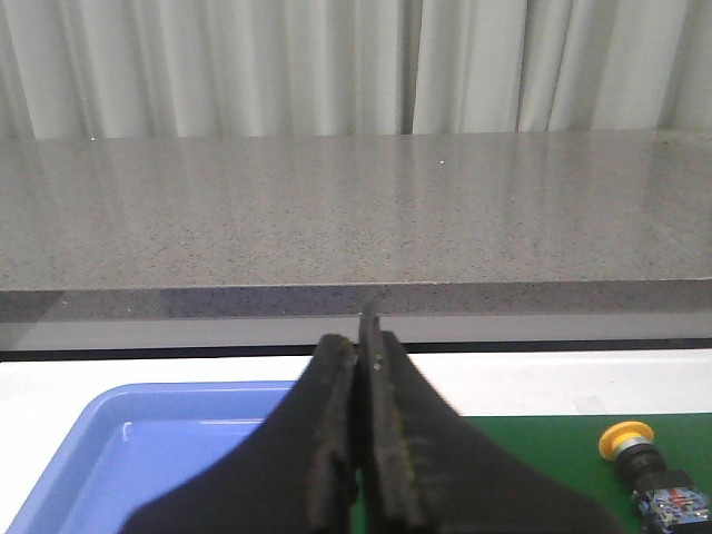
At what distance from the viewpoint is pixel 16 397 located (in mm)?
573

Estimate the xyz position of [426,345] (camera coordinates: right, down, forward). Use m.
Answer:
(0.082, 0.121, 0.642)

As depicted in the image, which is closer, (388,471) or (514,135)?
(388,471)

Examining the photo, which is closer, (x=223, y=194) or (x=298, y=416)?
(x=298, y=416)

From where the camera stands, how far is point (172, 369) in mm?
610

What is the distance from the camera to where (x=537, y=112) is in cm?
118.0

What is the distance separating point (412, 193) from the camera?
33.83 inches

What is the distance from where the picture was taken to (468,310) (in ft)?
2.005

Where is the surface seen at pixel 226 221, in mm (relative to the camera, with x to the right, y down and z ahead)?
(-181, -28, 755)

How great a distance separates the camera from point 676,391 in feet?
1.861

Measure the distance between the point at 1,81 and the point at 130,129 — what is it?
254 mm

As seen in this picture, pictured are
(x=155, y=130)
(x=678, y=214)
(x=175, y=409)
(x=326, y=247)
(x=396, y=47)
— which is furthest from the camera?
(x=155, y=130)

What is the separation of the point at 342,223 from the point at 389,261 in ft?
0.437

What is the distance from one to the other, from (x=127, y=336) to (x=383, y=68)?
30.15 inches

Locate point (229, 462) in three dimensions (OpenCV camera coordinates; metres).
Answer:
(-0.017, 0.029, 0.071)

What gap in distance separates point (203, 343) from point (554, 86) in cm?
90.9

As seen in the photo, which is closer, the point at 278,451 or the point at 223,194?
the point at 278,451

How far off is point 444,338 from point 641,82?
2.793 feet

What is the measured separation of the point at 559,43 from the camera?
110.8 cm

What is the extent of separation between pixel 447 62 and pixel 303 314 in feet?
2.454

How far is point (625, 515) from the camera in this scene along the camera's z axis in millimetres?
358

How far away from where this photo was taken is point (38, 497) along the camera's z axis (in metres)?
0.422

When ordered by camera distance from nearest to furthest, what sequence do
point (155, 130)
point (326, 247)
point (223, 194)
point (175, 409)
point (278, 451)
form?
1. point (278, 451)
2. point (175, 409)
3. point (326, 247)
4. point (223, 194)
5. point (155, 130)
